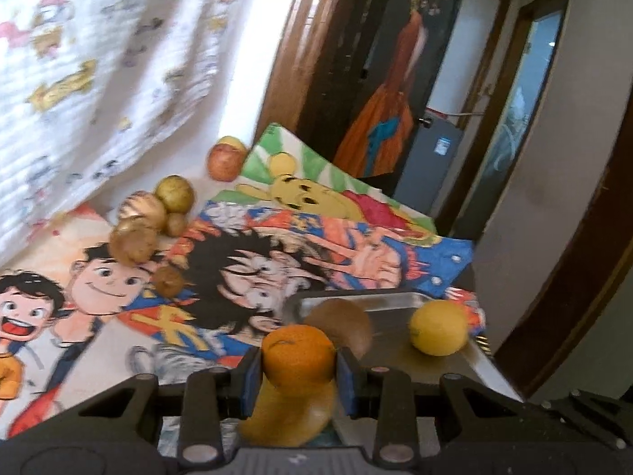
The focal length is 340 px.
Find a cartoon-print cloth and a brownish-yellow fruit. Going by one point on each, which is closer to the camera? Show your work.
Cartoon-print cloth: pixel (65, 67), depth ~ 16.7 cm
Brownish-yellow fruit: pixel (344, 323), depth ~ 24.8 cm
Depths: 16.7 < 24.8
Closer: cartoon-print cloth
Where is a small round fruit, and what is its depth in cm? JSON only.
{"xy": [440, 325], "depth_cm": 28.5}
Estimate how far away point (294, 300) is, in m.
0.307
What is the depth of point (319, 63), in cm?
53.4
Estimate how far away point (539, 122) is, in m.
1.155
